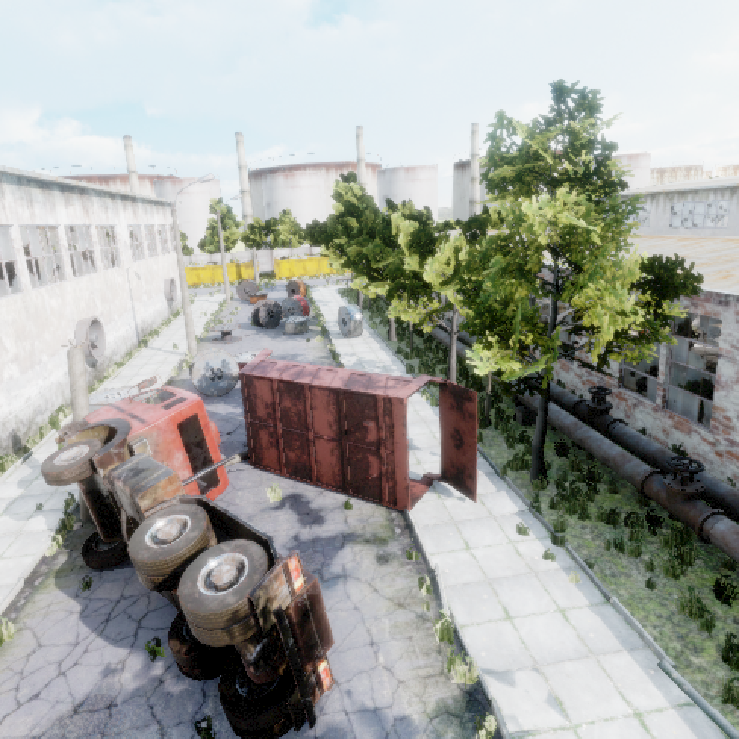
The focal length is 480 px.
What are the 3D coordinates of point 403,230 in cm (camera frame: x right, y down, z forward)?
(172, -731, 2488)

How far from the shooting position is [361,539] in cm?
1187

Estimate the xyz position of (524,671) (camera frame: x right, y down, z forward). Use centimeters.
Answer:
(251, 490, 852)

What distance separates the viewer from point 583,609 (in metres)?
9.74

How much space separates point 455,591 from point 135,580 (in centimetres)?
687

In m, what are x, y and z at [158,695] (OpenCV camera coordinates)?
(-3.50, 5.32, 8.26)

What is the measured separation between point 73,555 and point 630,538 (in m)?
12.9

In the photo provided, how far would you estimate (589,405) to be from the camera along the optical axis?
15.1m

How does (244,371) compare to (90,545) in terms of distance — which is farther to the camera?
(244,371)

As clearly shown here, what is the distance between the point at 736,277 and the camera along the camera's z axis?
44.6ft

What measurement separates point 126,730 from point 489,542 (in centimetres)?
772

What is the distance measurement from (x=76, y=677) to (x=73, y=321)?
1804 cm

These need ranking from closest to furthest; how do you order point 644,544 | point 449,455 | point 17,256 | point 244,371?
point 644,544 → point 449,455 → point 244,371 → point 17,256

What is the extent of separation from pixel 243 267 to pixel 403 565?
57.3 m

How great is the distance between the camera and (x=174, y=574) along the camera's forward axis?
7.55 meters

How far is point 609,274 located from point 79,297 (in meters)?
23.1

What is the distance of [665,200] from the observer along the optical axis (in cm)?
4255

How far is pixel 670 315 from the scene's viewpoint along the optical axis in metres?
11.6

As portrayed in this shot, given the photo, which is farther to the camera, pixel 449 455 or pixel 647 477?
pixel 449 455

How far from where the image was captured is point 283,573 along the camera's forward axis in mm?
7005

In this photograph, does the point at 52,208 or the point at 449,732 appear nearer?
the point at 449,732

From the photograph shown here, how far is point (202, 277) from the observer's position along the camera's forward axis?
203 feet

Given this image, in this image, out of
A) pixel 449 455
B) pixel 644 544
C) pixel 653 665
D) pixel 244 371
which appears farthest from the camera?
pixel 244 371
